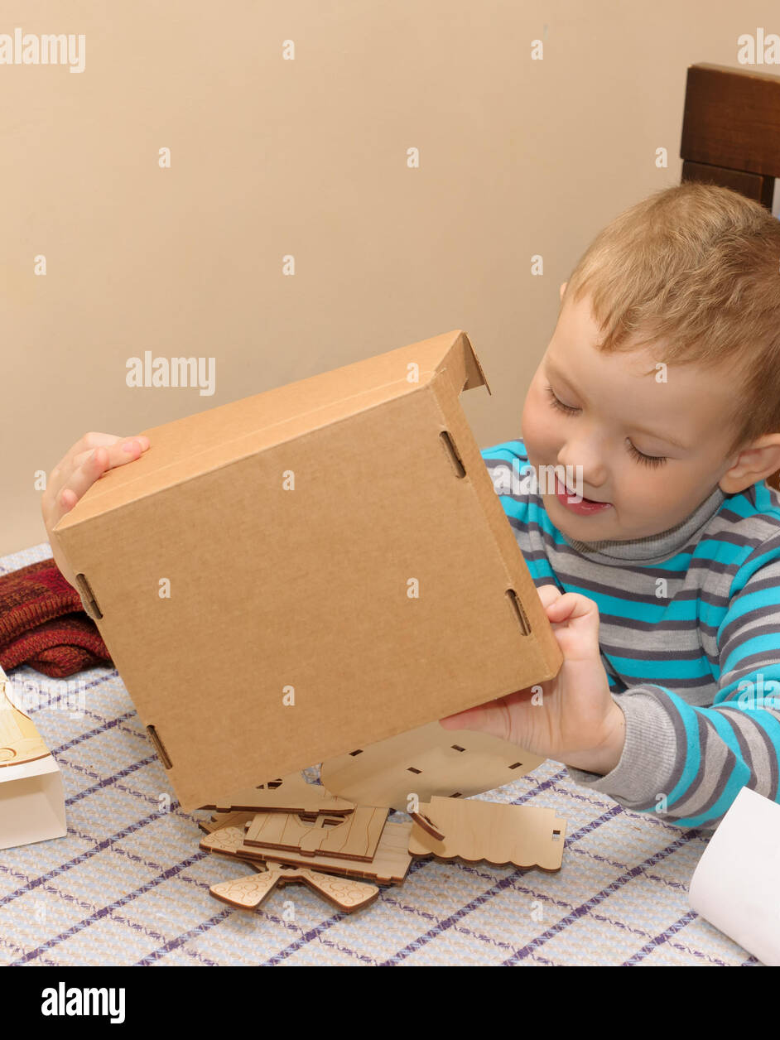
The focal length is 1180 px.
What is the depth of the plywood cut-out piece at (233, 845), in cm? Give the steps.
Edges: (200, 848), (408, 844)
Actual span ≈ 11.0 cm
Apparent span = sqrt((408 - 200)^2 + (848 - 844)^2) = 208 px
Distance from the camera = focal length * actual span / apparent span = 1180 * 11.0 / 208 = 62.4 cm
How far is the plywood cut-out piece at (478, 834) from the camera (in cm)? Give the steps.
Edges: (413, 824), (565, 842)
Actual span ≈ 8.4 cm
Apparent span = sqrt((565 - 413)^2 + (842 - 824)^2) = 153 px
Distance from the camera = focal length * actual span / apparent span = 1180 * 8.4 / 153 = 64.8 cm
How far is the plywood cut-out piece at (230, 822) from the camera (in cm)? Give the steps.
Edges: (199, 827), (255, 814)
Actual span ≈ 3.2 cm
Apparent span = sqrt((255 - 199)^2 + (827 - 814)^2) = 57 px
Distance from the camera = focal length * actual span / apparent span = 1180 * 3.2 / 57 = 66.2 cm
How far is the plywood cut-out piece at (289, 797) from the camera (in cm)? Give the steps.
Edges: (202, 806), (353, 811)
Actual span ≈ 8.4 cm
Apparent span = sqrt((353 - 202)^2 + (811 - 806)^2) = 151 px
Distance from the camera = focal length * actual span / apparent span = 1180 * 8.4 / 151 = 65.6 cm
